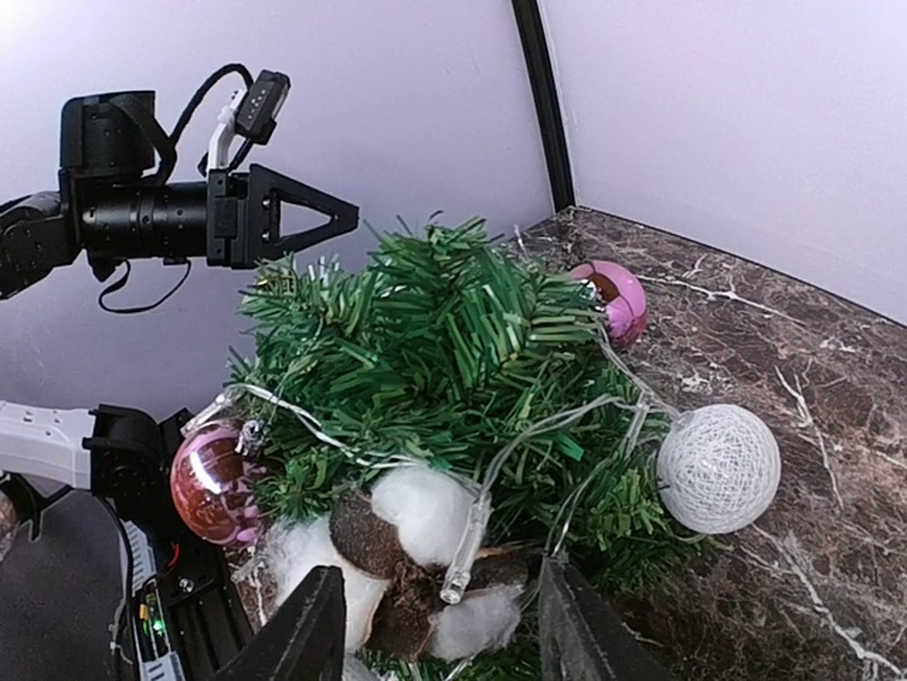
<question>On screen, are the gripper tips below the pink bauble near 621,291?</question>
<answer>Yes.</answer>
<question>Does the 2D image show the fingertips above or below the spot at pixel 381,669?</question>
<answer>The fingertips appear above the spot at pixel 381,669 in the 2D image.</answer>
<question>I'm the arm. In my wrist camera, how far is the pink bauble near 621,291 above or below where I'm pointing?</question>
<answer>Around 0.015 metres up, I think.</answer>
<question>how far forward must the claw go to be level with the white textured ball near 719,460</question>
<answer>Roughly 0.051 metres ahead of the tips.</answer>
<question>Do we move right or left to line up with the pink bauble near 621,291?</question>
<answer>For the pink bauble near 621,291, it's right.</answer>
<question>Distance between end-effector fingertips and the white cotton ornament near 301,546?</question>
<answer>roughly 0.050 metres</answer>
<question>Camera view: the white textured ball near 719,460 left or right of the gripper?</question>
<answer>That's right.</answer>
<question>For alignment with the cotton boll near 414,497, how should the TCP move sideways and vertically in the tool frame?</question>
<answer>The offset is 0.007 metres left and 0.001 metres up.</answer>
